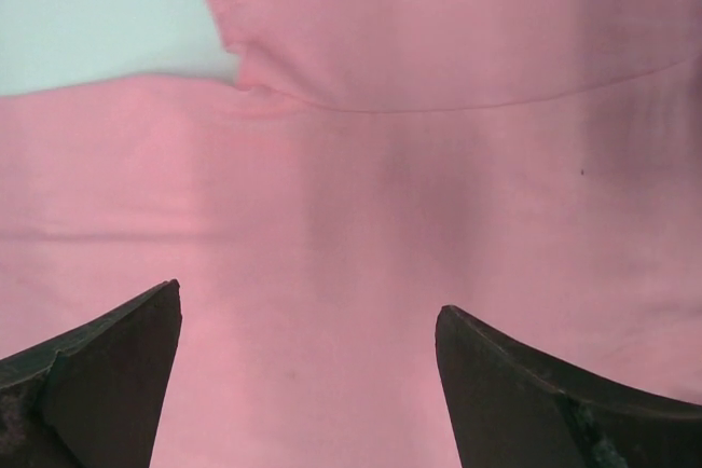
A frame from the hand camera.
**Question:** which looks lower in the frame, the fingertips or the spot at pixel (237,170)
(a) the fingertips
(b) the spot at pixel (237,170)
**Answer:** a

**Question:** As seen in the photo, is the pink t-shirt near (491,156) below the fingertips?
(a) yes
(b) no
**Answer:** b

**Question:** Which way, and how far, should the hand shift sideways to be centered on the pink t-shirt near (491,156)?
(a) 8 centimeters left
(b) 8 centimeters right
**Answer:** b

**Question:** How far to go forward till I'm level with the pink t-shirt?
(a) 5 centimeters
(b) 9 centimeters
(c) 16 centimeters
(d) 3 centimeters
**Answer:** b

